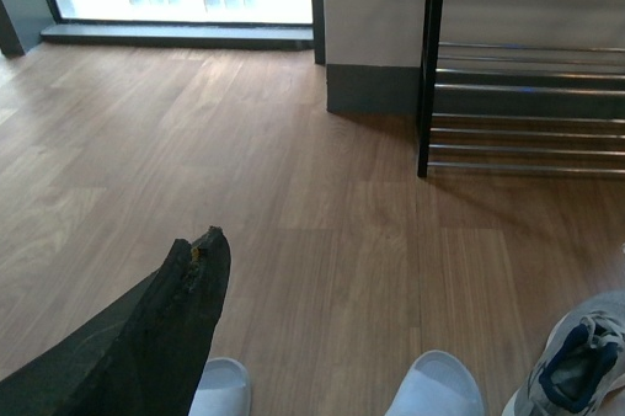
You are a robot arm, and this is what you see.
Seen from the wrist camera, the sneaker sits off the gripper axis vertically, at 35 cm down.
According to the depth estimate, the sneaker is 45 cm from the camera.
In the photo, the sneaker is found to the right of the gripper.
